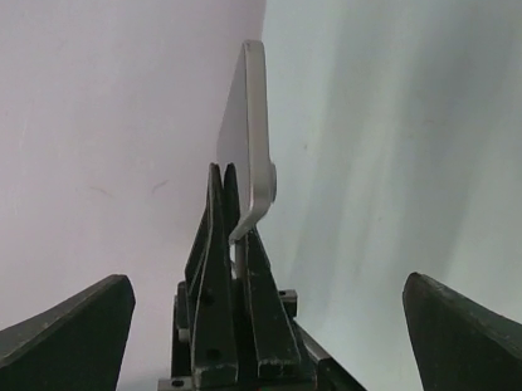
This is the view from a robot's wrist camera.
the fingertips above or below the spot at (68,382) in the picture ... Above.
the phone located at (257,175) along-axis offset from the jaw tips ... 5.4 centimetres.
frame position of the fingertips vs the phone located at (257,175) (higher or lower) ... Lower.
